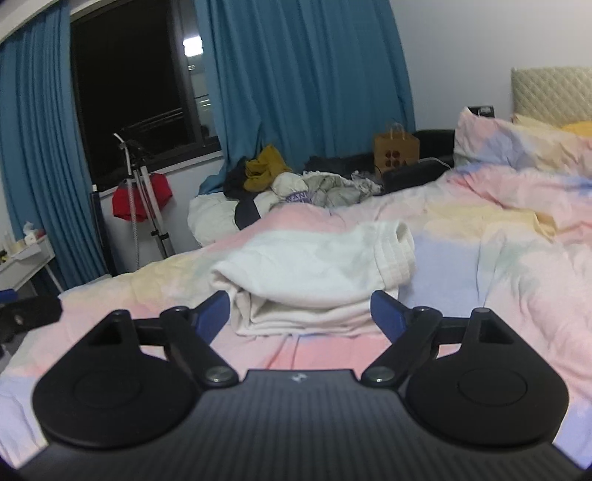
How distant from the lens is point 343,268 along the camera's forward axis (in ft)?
1.49

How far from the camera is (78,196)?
140.4 cm

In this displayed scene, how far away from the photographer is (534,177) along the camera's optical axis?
22.28 inches

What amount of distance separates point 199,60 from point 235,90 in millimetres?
468

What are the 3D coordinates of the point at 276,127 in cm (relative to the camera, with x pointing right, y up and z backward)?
(-16.4, 68.8, -171.9)

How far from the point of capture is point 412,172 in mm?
1197

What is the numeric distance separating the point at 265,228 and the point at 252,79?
128.4cm

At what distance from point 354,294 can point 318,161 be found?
1.24 metres

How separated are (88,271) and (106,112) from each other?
116.5 centimetres

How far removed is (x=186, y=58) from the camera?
1.55 meters

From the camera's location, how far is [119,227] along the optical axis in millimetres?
1606

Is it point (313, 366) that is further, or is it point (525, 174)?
point (525, 174)

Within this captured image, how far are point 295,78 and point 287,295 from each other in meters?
1.66

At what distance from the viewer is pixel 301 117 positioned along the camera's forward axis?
5.679ft

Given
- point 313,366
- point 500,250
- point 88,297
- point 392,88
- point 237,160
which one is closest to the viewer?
point 313,366

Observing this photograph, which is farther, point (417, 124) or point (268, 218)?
point (417, 124)

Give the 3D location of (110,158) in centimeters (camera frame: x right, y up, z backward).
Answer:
(-138.1, 52.6, -159.3)

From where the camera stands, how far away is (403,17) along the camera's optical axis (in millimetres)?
1522

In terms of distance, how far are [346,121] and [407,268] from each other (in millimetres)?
1683

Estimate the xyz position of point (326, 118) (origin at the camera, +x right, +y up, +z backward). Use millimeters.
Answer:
(167, 766, -1762)

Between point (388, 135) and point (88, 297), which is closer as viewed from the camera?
point (88, 297)

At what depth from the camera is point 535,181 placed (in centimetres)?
55.4

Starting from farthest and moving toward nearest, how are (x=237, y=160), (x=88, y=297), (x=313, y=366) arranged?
(x=237, y=160), (x=88, y=297), (x=313, y=366)
